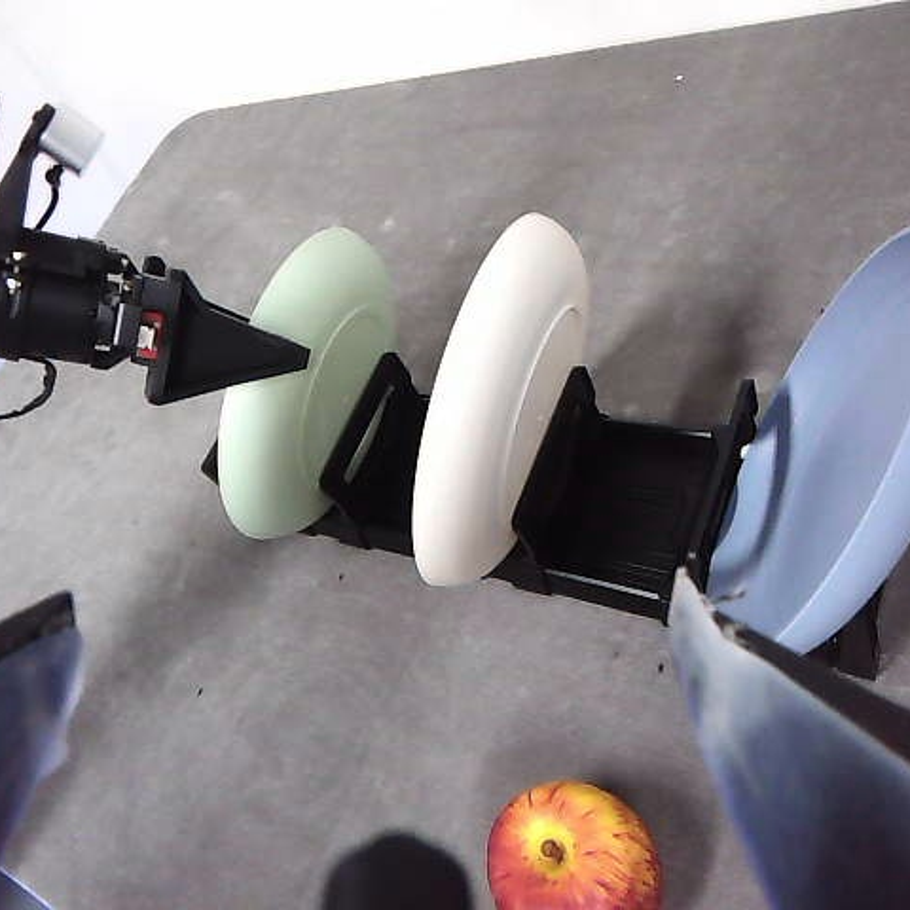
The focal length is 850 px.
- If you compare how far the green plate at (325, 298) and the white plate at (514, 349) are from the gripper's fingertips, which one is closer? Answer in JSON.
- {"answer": "white plate"}
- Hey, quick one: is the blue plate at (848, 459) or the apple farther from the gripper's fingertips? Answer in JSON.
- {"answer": "blue plate"}
